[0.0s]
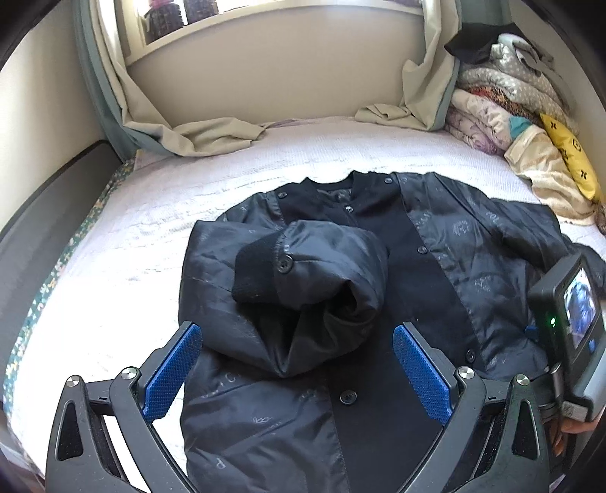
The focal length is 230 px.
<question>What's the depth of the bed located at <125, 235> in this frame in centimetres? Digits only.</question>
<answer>45.4</answer>
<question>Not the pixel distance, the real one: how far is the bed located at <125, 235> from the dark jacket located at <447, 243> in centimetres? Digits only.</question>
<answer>64.7</answer>
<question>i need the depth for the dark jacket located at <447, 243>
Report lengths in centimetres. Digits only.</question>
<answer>26.7</answer>
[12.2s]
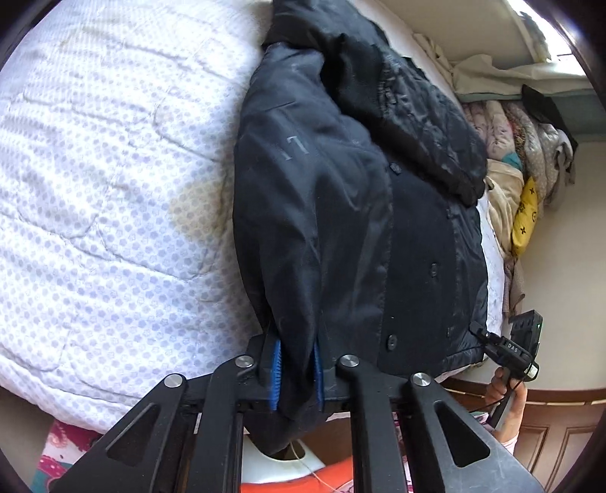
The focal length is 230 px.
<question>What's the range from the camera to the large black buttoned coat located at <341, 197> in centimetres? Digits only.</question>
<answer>13.0</answer>
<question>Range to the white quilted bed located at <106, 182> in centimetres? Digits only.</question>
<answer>8.3</answer>
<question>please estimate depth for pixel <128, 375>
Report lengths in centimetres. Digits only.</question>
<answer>8.2</answer>
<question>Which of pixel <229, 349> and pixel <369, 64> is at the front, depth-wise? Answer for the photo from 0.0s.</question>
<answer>pixel <229, 349></answer>
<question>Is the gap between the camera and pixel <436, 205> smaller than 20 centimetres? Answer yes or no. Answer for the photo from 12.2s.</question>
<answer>no</answer>
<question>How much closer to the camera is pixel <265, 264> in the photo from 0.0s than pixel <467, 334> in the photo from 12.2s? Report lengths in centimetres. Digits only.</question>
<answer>8.2</answer>
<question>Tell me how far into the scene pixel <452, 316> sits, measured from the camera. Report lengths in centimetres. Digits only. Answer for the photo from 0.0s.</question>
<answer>20.1</answer>
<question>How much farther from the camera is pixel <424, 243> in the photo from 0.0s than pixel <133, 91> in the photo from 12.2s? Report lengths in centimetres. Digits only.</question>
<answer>19.5</answer>
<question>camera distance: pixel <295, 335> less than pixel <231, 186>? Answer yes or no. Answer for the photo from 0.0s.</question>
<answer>yes</answer>
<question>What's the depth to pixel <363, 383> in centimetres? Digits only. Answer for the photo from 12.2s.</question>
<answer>6.4</answer>
